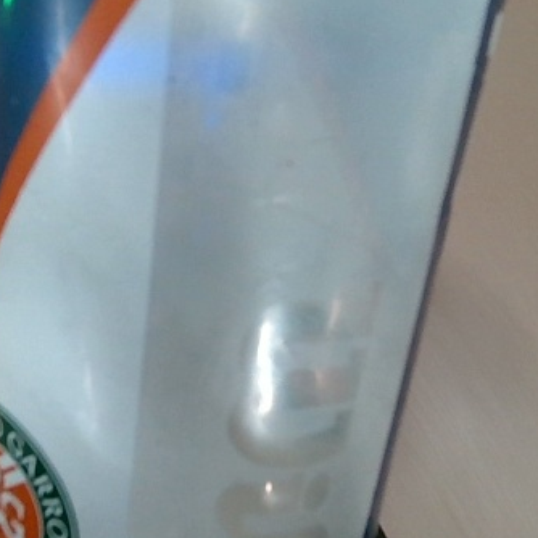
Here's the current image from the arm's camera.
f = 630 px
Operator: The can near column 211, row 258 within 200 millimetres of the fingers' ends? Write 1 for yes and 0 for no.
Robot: 1
